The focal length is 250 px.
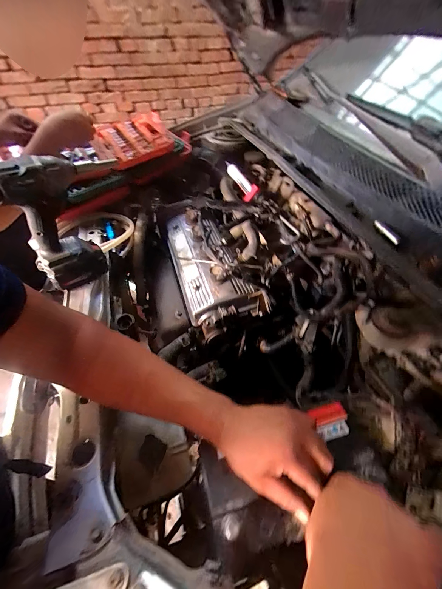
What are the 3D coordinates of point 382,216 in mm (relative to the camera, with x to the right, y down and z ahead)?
(259, -125, 402)

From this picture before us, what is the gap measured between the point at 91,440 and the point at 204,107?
2.290m

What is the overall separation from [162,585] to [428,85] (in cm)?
163.4

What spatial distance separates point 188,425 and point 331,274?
19.04 inches

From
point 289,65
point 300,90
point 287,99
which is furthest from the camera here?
point 289,65

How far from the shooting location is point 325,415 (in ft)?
1.240

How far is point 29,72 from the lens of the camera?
145.6cm

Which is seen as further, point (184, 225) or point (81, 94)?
point (81, 94)

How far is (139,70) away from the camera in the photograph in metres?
1.673

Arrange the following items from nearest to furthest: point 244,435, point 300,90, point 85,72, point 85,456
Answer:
point 244,435 < point 85,456 < point 300,90 < point 85,72

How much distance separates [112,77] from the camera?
164.4 cm

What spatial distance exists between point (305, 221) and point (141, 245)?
0.462 meters

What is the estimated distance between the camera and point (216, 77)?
6.180 ft

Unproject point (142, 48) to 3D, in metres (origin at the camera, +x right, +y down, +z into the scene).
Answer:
(-0.458, -1.447, 1.478)

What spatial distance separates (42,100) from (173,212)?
154.8 centimetres

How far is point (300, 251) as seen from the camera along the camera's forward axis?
0.594m

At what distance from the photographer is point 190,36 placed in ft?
5.153

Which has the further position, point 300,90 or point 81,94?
point 81,94

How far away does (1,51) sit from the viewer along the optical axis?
1.377m

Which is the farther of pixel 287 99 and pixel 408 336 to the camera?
pixel 287 99

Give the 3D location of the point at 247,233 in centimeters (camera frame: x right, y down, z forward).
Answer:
(6.8, -15.6, 64.5)

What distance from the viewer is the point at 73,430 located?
360 mm

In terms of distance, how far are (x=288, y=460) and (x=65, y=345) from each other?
31.2 centimetres
